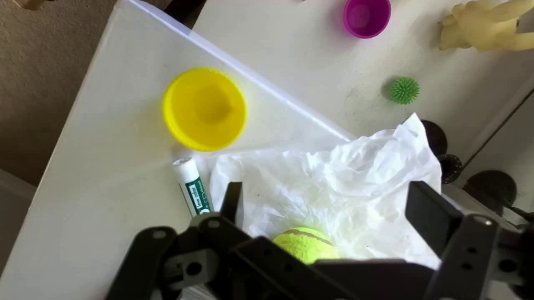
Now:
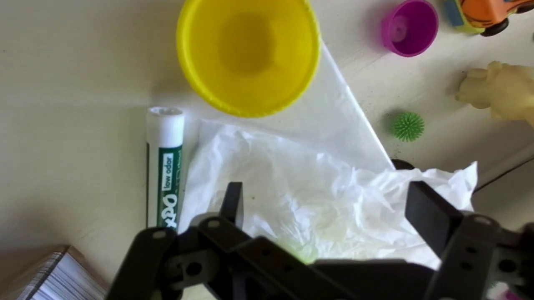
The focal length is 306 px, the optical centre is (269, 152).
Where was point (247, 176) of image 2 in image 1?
[248, 182]
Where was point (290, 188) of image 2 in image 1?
[279, 180]
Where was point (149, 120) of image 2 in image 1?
[174, 169]
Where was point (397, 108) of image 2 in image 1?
[391, 78]
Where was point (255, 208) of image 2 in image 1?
[262, 201]
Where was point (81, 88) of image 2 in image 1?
[135, 164]
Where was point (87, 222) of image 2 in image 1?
hidden
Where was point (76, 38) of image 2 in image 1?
[122, 138]
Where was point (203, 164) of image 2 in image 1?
[217, 184]
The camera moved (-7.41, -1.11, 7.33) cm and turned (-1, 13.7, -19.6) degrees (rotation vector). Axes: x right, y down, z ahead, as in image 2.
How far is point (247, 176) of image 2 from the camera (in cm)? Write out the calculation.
Match in image 1: (248, 182)
Lens distortion: small
With the camera's turn undone = (248, 182) rotated by (1, -13.7, 19.6) degrees = (165, 156)
Parallax in x = 165 - 247 = -82 px
Pixels from centre = 165 - 269 = -104 px
Depth = (focal length · move right - pixels from centre · move ahead) / parallax = (306 · (-7.41) - (-104) · 7.33) / (-82) = (-2267.46 - (-762.32)) / (-82) = -1505.14 / (-82) = 18.4 cm
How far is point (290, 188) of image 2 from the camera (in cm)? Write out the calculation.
Match in image 1: (279, 180)
Lens distortion: small
With the camera's turn undone = (279, 180) rotated by (1, -13.7, 19.6) degrees = (197, 164)
Parallax in x = 197 - 290 = -93 px
Pixels from centre = 197 - 269 = -72 px
Depth = (focal length · move right - pixels from centre · move ahead) / parallax = (306 · (-7.41) - (-72) · 7.33) / (-93) = (-2267.46 - (-527.76)) / (-93) = -1739.7 / (-93) = 18.7 cm
